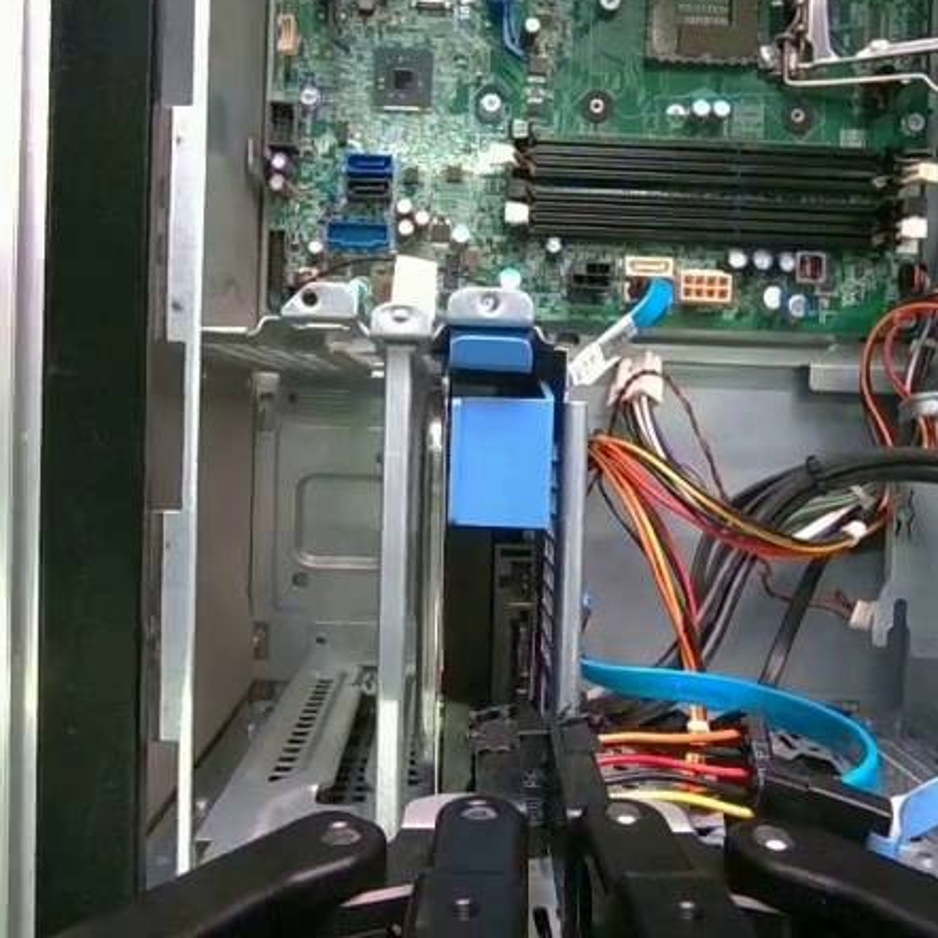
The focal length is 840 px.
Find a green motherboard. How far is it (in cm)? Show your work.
Position in the image: (561, 66)
Opposite edges: (271, 109), (927, 130)
Size in pixels = sqrt((927 - 271)**2 + (130 - 109)**2) = 656 px
Physical size ~ 24.7 cm
Depth = focal length * physical size / size in pixels = 840 * 24.7 / 656 = 31.6 cm
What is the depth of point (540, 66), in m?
0.31
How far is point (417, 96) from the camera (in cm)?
31.3
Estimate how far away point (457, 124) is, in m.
0.31
